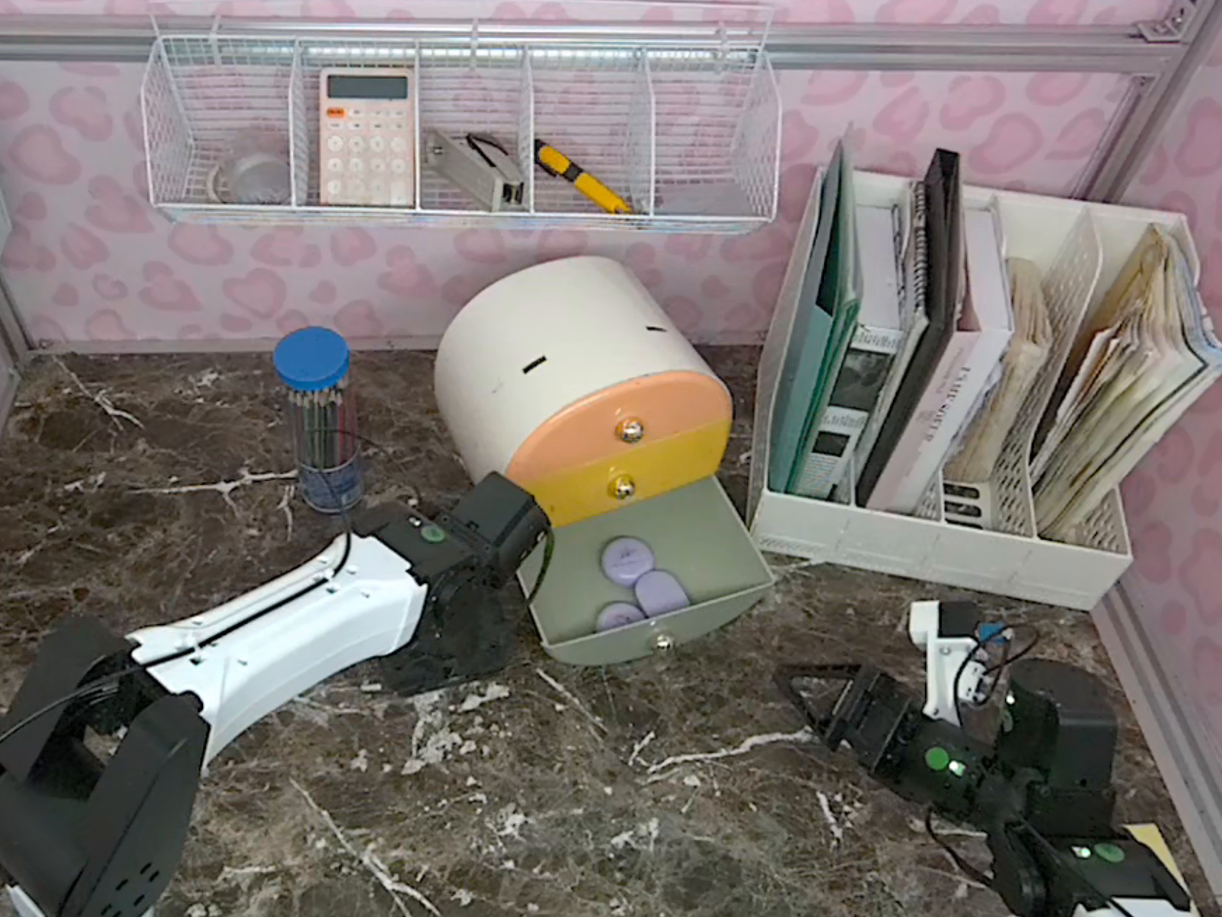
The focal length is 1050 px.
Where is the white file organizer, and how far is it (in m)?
(931, 384), 0.855 m
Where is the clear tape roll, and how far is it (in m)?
(262, 180), 0.996 m
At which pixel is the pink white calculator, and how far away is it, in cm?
(367, 122), 96.5 cm
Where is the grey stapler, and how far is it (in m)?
(464, 157), 1.034 m
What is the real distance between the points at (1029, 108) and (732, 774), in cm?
71.6
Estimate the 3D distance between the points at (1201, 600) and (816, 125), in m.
0.585
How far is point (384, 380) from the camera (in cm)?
120.4
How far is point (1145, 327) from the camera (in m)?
0.875
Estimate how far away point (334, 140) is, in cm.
96.7
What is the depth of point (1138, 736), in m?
0.922
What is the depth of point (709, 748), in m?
0.918
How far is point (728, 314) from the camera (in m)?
1.253
